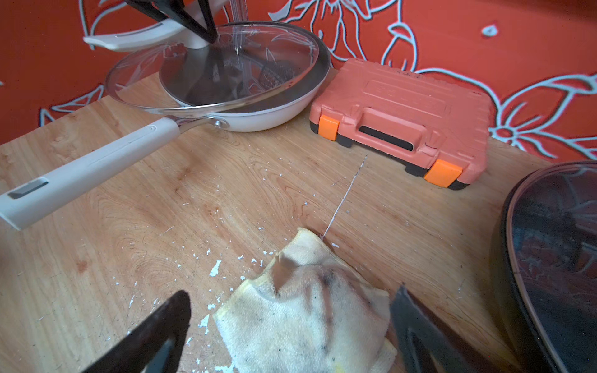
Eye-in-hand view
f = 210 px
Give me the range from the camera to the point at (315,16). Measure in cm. It's 51.5 cm away.
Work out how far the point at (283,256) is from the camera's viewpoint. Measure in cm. It's roughly 27.1 cm from the lens.
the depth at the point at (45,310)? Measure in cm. About 24.4 cm from the camera.
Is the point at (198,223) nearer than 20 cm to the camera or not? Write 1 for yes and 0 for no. 0
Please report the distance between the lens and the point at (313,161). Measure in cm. The camera is 36.6 cm from the point at (313,161).
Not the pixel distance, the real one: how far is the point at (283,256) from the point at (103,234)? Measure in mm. 258 mm
